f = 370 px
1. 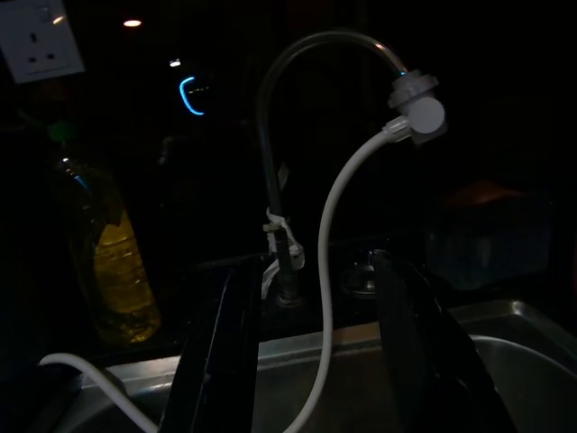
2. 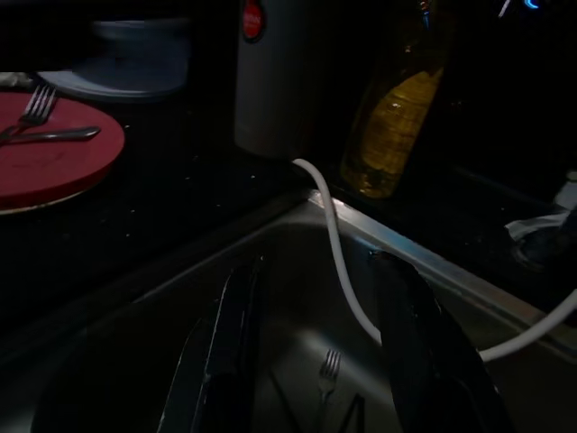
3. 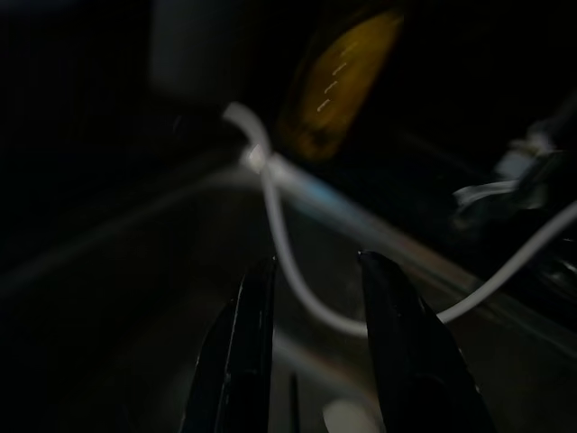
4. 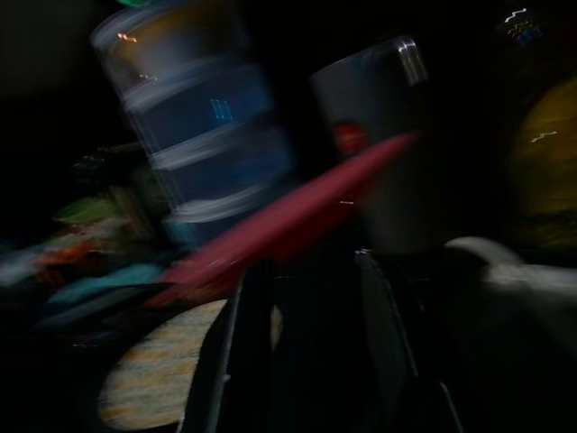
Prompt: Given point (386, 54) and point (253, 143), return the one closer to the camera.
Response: point (386, 54)

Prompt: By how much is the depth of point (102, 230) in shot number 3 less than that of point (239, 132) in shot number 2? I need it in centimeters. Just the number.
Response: 23.3

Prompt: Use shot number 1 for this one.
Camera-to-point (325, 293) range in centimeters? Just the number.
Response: 39.3

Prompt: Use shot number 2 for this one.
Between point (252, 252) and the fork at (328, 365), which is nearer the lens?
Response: point (252, 252)

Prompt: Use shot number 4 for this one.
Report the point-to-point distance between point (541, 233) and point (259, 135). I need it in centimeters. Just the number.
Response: 40.1

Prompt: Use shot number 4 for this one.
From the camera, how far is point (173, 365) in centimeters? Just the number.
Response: 38.4

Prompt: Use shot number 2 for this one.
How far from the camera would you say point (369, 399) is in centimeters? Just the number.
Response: 45.6

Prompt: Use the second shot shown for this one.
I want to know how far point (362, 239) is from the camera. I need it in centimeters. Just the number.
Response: 43.2

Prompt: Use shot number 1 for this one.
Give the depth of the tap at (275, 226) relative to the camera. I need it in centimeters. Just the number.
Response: 41.9

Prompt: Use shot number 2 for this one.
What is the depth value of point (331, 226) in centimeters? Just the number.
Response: 43.0

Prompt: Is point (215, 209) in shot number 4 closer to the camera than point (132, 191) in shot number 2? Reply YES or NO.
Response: NO

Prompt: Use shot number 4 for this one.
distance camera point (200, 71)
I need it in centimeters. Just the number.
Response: 53.3

